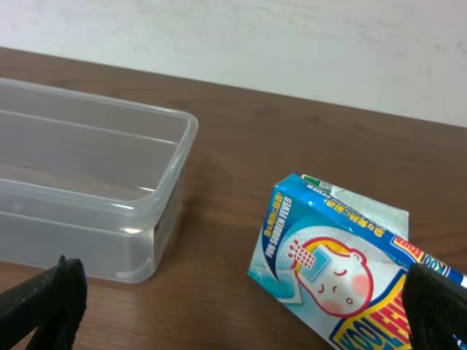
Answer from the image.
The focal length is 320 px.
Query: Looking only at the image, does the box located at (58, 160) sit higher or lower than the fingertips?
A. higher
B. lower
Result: A.
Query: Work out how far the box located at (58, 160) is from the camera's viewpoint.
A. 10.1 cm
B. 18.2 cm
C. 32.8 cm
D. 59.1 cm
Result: C.
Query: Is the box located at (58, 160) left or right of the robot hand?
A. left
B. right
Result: A.
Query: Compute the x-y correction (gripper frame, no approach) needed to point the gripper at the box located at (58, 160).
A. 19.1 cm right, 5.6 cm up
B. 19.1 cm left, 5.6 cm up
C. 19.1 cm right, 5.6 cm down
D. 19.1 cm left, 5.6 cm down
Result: D.
